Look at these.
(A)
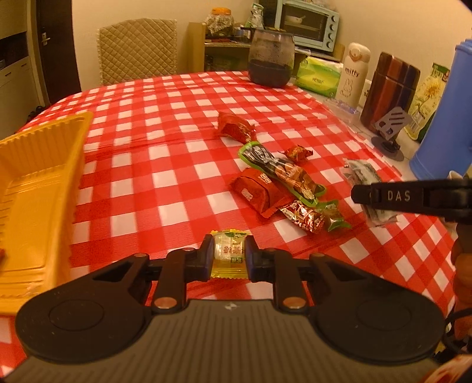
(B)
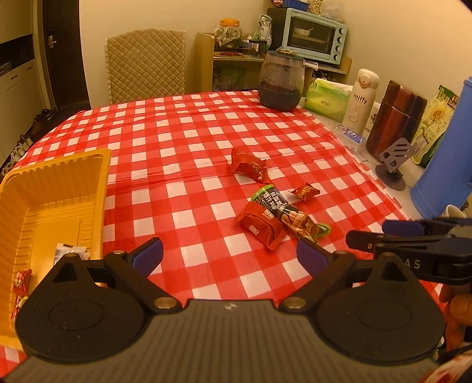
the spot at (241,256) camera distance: 10 inches
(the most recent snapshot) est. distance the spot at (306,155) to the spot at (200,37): 41 inches
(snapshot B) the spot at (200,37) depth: 40 inches
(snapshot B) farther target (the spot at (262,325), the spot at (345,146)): the spot at (345,146)
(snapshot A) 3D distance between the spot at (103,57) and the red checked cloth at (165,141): 38 inches
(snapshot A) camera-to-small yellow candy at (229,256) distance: 5 inches
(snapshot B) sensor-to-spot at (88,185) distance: 11 inches
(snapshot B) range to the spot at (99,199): 8 inches
